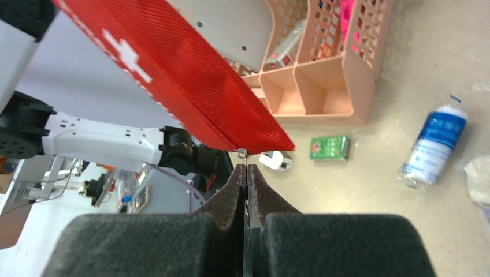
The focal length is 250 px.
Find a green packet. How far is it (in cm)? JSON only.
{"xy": [329, 148], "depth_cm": 36.9}
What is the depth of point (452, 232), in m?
0.251
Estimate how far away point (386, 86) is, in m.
0.352
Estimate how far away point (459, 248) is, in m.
0.243
